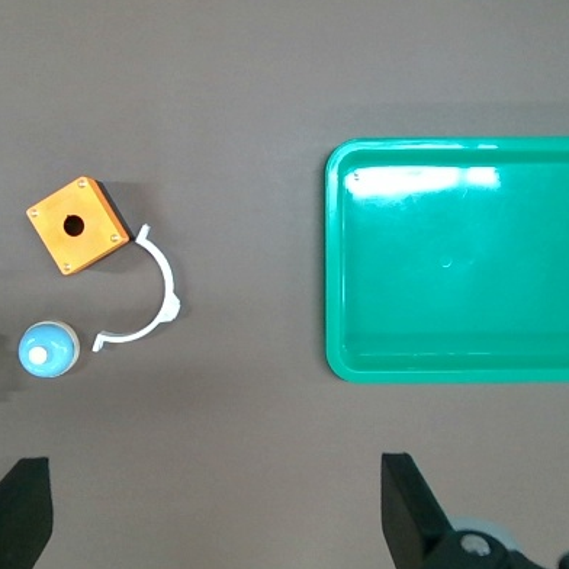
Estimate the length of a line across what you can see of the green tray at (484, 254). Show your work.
True size ≈ 26.4 cm
Opposite edges: (481, 138), (481, 382)
Size in pixels = 382 - 138 = 244 px
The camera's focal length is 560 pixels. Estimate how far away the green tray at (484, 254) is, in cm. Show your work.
Distance = focal length · true size / size in pixels = 560 · 26.4 / 244 = 60.6 cm
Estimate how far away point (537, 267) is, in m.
0.628
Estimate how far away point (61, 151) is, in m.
0.627
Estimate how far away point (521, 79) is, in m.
0.611
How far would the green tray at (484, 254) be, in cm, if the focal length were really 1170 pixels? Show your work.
Distance = focal length · true size / size in pixels = 1170 · 26.4 / 244 = 126.6 cm
